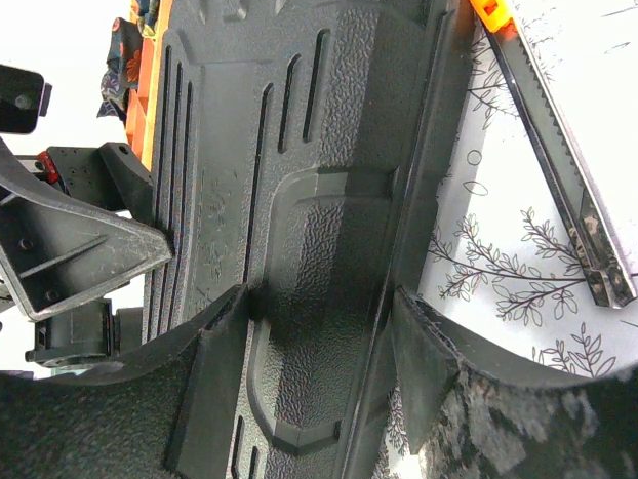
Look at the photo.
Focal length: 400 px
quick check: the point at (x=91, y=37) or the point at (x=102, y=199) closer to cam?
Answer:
The point at (x=102, y=199).
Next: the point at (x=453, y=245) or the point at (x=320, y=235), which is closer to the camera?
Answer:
The point at (x=320, y=235).
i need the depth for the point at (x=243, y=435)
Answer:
6.3 in.
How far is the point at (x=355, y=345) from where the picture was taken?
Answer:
5.4 in.
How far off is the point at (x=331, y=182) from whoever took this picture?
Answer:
4.6 in.
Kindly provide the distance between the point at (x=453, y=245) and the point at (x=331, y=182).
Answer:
2.5 in.
